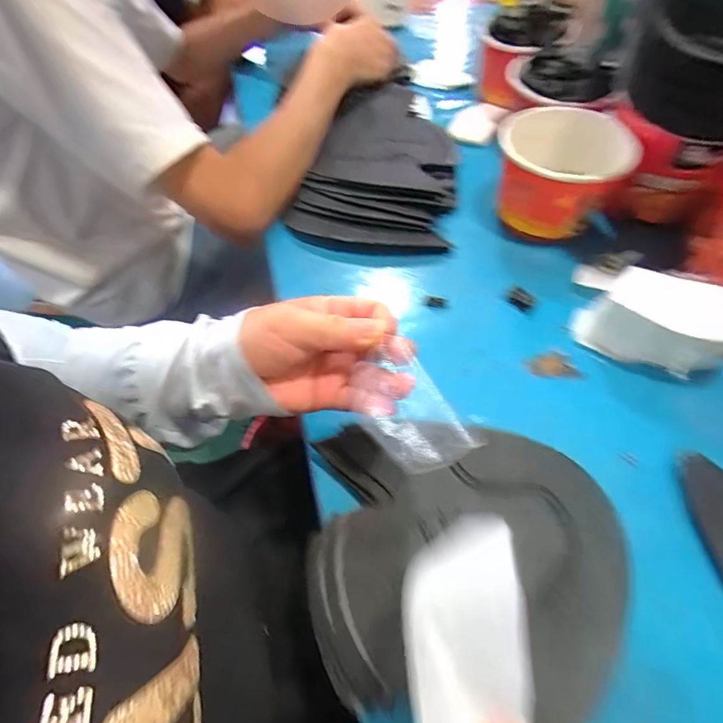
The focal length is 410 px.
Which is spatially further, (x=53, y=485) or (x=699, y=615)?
(x=699, y=615)

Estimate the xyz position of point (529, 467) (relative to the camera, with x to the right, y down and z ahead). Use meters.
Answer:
(0.115, 0.073, 0.279)

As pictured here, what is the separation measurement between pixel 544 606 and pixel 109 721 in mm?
217

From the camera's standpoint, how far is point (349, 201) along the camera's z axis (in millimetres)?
441

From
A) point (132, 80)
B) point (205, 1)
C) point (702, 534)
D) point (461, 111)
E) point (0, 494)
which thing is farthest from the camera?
point (205, 1)

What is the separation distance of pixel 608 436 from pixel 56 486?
1.166ft

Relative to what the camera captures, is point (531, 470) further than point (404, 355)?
Yes

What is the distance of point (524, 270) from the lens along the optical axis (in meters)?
0.41

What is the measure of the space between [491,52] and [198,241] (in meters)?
0.48

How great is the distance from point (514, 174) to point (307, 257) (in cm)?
22.0

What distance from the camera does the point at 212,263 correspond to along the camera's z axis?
61.9 centimetres

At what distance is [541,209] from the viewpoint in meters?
0.40

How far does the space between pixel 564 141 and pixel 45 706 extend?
541 millimetres

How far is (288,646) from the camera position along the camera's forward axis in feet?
1.01

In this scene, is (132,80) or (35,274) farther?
(35,274)

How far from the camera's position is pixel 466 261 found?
0.43 metres

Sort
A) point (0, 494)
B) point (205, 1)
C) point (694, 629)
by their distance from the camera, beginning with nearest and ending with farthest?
point (0, 494)
point (694, 629)
point (205, 1)

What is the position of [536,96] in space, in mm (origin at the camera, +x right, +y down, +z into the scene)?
(187, -283, 437)

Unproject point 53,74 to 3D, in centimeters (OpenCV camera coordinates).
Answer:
(-24.5, -22.8, 32.5)

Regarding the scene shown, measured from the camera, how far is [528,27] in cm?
53.2

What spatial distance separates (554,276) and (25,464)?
1.380ft

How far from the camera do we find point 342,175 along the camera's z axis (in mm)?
456

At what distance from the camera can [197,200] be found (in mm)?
408
